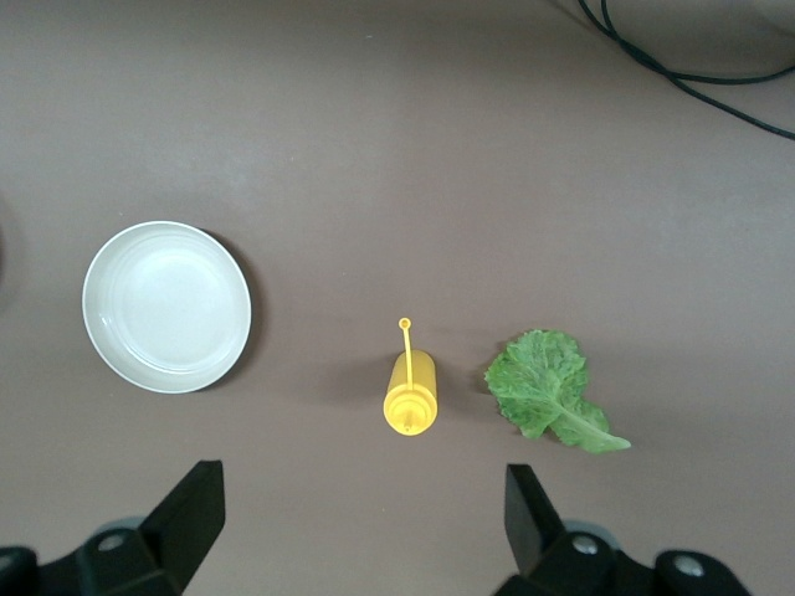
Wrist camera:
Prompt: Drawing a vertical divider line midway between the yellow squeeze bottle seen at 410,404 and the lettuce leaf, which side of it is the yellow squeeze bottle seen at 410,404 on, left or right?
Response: left

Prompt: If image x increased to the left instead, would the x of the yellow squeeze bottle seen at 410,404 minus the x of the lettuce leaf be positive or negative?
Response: positive

